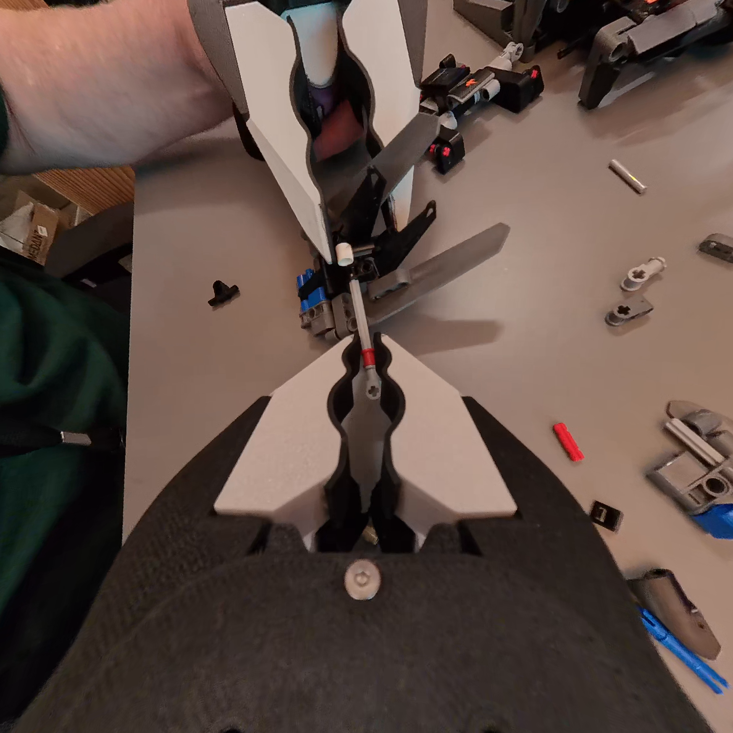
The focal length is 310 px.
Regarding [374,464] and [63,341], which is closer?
[374,464]

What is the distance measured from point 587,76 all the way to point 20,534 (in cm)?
39.7

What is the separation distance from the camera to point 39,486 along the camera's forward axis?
18.1 cm

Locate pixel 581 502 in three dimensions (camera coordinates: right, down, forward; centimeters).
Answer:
(8.4, 5.3, 12.0)

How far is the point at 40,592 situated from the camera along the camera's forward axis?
18.1cm

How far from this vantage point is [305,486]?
0.222 ft

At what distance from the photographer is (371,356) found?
0.14 metres

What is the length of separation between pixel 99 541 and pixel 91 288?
33.6cm

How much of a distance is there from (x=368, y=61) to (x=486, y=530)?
176 millimetres

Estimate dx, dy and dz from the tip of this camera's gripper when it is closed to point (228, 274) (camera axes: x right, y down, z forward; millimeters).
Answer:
(-103, -54, 78)

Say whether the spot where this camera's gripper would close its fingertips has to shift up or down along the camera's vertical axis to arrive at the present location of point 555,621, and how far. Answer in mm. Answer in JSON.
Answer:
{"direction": "down", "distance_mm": 52}

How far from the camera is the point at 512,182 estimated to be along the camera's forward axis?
176mm

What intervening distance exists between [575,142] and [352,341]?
0.17 m

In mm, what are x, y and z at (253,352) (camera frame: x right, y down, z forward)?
(-73, -9, 199)

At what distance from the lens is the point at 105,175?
0.57 meters

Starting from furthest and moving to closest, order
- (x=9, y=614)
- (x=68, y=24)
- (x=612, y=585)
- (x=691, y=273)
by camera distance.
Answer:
(x=68, y=24), (x=9, y=614), (x=691, y=273), (x=612, y=585)

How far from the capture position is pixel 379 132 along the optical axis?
133 millimetres

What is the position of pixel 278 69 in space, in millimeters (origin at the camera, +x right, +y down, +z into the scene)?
(-36, -122, 126)

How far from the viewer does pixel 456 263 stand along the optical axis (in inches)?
5.04

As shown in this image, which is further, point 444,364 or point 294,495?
point 444,364

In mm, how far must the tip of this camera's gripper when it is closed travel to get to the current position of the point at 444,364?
42

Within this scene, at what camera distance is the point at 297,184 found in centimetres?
13.2

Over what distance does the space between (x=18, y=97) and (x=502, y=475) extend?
0.41 m

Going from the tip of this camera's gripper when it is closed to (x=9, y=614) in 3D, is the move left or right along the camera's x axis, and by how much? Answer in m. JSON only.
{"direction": "left", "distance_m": 0.196}

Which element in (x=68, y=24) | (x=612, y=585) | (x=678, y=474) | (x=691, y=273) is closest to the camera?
(x=612, y=585)

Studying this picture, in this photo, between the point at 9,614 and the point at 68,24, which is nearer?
the point at 9,614

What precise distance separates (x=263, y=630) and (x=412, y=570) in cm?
2.4
